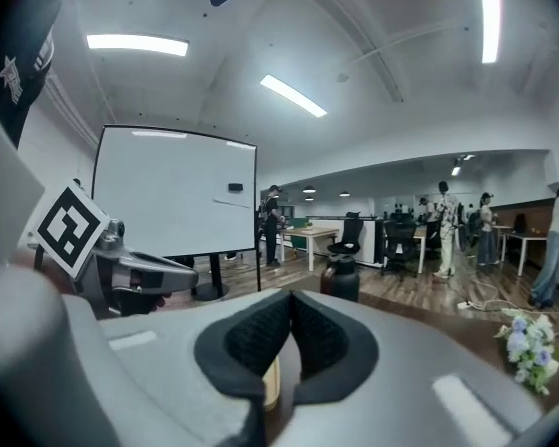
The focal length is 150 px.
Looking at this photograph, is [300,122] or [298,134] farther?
[298,134]

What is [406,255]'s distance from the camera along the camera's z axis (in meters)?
1.885

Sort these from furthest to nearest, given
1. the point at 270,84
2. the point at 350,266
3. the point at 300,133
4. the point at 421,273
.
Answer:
the point at 300,133 > the point at 421,273 > the point at 270,84 > the point at 350,266

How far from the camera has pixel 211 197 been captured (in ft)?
3.394

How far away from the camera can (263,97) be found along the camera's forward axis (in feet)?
8.473

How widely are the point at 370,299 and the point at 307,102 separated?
2444 millimetres

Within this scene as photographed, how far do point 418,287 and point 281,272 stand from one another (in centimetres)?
231.0

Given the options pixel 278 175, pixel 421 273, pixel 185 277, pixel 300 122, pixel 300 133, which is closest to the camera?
pixel 185 277

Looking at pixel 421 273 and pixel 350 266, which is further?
pixel 421 273

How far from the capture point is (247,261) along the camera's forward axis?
11.703ft

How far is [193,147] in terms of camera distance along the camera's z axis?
0.934m

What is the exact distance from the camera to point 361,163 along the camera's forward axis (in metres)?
2.695

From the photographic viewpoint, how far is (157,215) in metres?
0.850

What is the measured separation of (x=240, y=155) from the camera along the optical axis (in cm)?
112.4

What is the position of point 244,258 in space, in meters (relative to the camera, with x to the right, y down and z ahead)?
(-0.907, 0.904, 3.830)

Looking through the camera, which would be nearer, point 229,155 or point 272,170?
point 229,155

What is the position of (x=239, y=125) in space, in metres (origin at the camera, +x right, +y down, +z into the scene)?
(-1.158, -2.710, 3.691)

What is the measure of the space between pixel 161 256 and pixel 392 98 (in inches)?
156.93

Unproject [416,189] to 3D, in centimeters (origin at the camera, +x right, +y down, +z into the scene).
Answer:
(476.7, -115.7, 398.1)

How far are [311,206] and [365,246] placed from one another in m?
4.247

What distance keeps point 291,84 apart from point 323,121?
4.661ft

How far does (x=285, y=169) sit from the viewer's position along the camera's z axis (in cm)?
456.4

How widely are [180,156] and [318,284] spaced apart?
118.6cm
